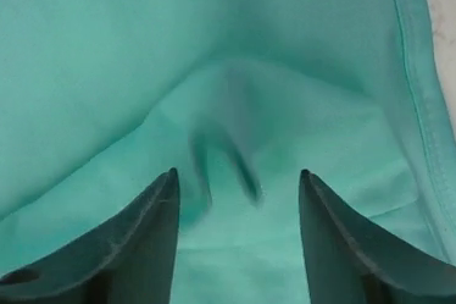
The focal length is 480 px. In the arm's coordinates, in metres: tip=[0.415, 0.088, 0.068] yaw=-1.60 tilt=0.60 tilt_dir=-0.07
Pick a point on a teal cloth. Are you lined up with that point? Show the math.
Teal cloth: pixel (98, 7)
Where the gripper would land if lowered straight down: (235, 141)
Gap right in the image ≈ -0.052 m
Gap up in the image ≈ 0.052 m
Image right, in the arm's axes = (cos(yaw), sin(yaw)) = (cos(-1.60), sin(-1.60)) = (-0.029, -1.000)
Image up, in the arm's axes = (-sin(yaw), cos(yaw)) = (1.000, -0.029)
Move = gap right · image right + gap up · image up = -0.052 · (-0.029, -1.000) + 0.052 · (1.000, -0.029) = (0.054, 0.050) m
Goal = tip + move = (0.415, 0.088) + (0.054, 0.050) = (0.469, 0.138) m
Length of the move = √(0.054² + 0.050²) = 0.074 m
Lined up (within 0.02 m)? 0.074 ≥ 0.02, so no
